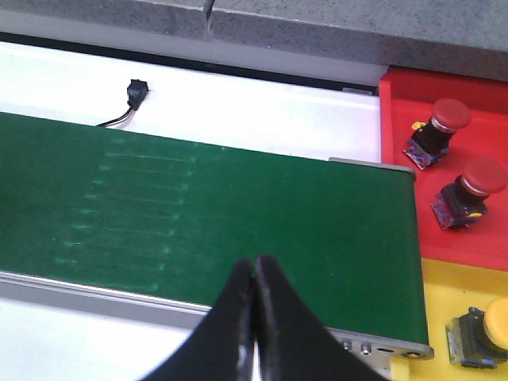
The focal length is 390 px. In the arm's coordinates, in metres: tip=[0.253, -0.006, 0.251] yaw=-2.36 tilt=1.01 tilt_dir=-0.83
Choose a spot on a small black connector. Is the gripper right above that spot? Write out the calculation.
Small black connector: pixel (138, 87)
Spot straight below the gripper: below the picture
Error right in the picture ≈ -0.133 m
Error up in the picture ≈ 0.342 m
Picture right, in the arm's axes = (cos(yaw), sin(yaw)) = (cos(-2.36), sin(-2.36)) = (-0.710, -0.704)
Picture up, in the arm's axes = (-sin(yaw), cos(yaw)) = (0.704, -0.710)
Move = error right * picture right + error up * picture up = -0.133 * (-0.710, -0.704) + 0.342 * (0.704, -0.710) = (0.335, -0.149) m
Goal = tip + move = (0.253, -0.006) + (0.335, -0.149) = (0.588, -0.155) m
Length of the move = sqrt(0.335^2 + (-0.149)^2) = 0.367 m
Lined up (within 0.02 m)? 0.367 >= 0.02, so no
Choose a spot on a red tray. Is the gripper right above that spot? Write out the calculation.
Red tray: pixel (408, 91)
Spot straight below the gripper: below the picture
Error right in the picture ≈ 0.202 m
Error up in the picture ≈ 0.339 m
Picture right, in the arm's axes = (cos(yaw), sin(yaw)) = (cos(-2.36), sin(-2.36)) = (-0.710, -0.704)
Picture up, in the arm's axes = (-sin(yaw), cos(yaw)) = (0.704, -0.710)
Move = error right * picture right + error up * picture up = 0.202 * (-0.710, -0.704) + 0.339 * (0.704, -0.710) = (0.095, -0.383) m
Goal = tip + move = (0.253, -0.006) + (0.095, -0.383) = (0.348, -0.389) m
Length of the move = sqrt(0.095^2 + (-0.383)^2) = 0.395 m
Lined up (within 0.02 m)? 0.395 >= 0.02, so no
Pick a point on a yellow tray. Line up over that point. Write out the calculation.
Yellow tray: pixel (456, 287)
Spot straight below the gripper: below the picture
Error right in the picture ≈ 0.192 m
Error up in the picture ≈ 0.095 m
Picture right, in the arm's axes = (cos(yaw), sin(yaw)) = (cos(-2.36), sin(-2.36)) = (-0.710, -0.704)
Picture up, in the arm's axes = (-sin(yaw), cos(yaw)) = (0.704, -0.710)
Move = error right * picture right + error up * picture up = 0.192 * (-0.710, -0.704) + 0.095 * (0.704, -0.710) = (-0.069, -0.203) m
Goal = tip + move = (0.253, -0.006) + (-0.069, -0.203) = (0.184, -0.209) m
Length of the move = sqrt((-0.069)^2 + (-0.203)^2) = 0.214 m
Lined up already (within 0.02 m)? 0.214 >= 0.02, so no
